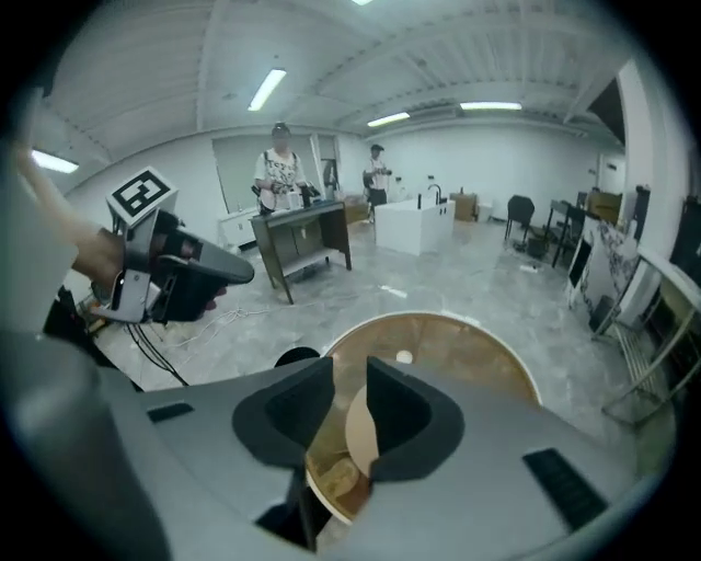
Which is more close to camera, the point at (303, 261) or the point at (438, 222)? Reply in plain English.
In this photo, of the point at (303, 261) and the point at (438, 222), the one closer to the camera is the point at (303, 261).
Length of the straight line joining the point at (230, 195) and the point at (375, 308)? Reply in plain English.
Measured point to point, the point at (230, 195) and the point at (375, 308) are 3.97 metres apart.
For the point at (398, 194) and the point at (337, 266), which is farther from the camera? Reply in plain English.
From the camera's viewpoint, the farther of the point at (398, 194) and the point at (337, 266) is the point at (398, 194).
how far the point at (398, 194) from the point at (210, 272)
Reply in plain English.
In the real scene, the point at (398, 194) and the point at (210, 272) are separated by 5.68 metres, point to point.
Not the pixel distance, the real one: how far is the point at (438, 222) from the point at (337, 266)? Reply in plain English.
A straight line from the point at (438, 222) to the point at (337, 266) would be 1.54 metres long.
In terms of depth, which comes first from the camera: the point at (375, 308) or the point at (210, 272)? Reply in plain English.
Between the point at (375, 308) and the point at (210, 272), the lens is nearest to the point at (210, 272).
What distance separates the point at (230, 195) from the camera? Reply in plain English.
The point at (230, 195) appears at a camera distance of 3.01 metres.
